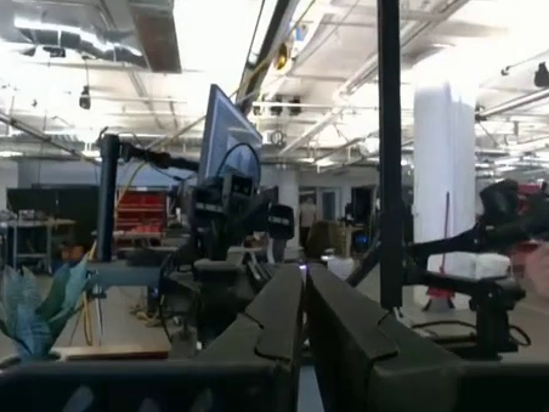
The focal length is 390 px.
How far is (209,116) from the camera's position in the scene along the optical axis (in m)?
1.05

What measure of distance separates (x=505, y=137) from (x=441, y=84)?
75.52 inches

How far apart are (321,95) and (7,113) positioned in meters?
4.05

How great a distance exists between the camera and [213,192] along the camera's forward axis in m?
0.65

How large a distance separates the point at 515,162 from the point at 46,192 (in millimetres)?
6327

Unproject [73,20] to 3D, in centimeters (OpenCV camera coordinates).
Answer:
(-177.1, -163.6, 342.8)

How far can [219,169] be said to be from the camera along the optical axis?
1.17 metres

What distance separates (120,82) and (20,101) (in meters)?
1.38

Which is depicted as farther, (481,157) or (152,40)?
(481,157)

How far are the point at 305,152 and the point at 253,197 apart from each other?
490.6 cm

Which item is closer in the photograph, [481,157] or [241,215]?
[241,215]

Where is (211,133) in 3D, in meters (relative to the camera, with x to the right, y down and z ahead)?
(-0.168, -0.196, 1.058)

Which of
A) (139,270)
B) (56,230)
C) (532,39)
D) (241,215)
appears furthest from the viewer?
(56,230)

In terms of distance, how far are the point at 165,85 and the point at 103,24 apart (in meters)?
1.28

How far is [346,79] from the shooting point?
5.14 m

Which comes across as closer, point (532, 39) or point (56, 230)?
point (532, 39)

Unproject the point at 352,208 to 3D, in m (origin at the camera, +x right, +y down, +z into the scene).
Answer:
(1.060, 0.035, 5.364)

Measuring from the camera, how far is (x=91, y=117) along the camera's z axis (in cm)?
517.5

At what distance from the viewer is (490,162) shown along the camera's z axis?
18.247 ft

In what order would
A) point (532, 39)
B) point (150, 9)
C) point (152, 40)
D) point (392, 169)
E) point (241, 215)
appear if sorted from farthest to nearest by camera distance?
point (532, 39) > point (152, 40) > point (150, 9) > point (392, 169) > point (241, 215)

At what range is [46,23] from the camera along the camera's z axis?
11.048 ft

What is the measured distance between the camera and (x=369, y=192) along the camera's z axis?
5.36 metres

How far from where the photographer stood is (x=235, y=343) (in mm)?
63
